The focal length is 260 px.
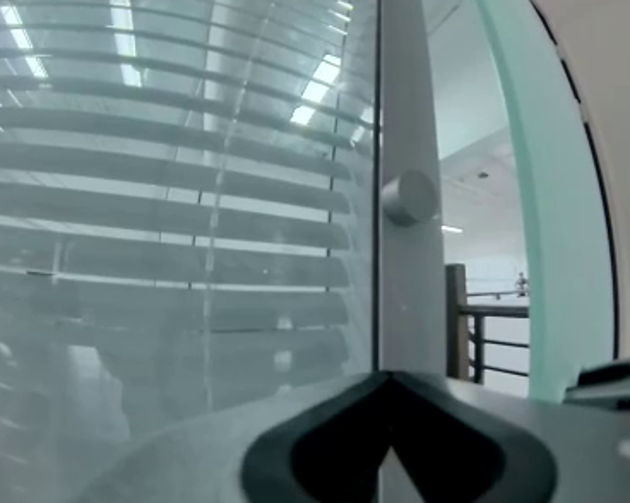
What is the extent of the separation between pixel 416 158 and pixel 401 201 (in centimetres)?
3.5

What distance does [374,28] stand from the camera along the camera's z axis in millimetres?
150

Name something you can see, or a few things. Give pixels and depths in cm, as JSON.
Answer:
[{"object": "round knob", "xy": [408, 197], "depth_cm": 12.6}]

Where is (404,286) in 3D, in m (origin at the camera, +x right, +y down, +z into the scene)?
(0.047, 0.019, 0.130)

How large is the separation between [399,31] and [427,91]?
5.7 centimetres

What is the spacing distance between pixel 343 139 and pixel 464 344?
1.631m

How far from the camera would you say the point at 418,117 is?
0.142m

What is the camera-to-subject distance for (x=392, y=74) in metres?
0.143

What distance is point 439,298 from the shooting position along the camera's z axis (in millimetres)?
133

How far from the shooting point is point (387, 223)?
0.134 metres

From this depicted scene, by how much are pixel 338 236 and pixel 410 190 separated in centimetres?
4.6

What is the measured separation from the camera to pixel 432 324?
5.10 inches

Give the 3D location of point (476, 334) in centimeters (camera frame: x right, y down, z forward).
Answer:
(94.4, 51.2, 130.0)

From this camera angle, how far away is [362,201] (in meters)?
0.140

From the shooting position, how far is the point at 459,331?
1386 millimetres
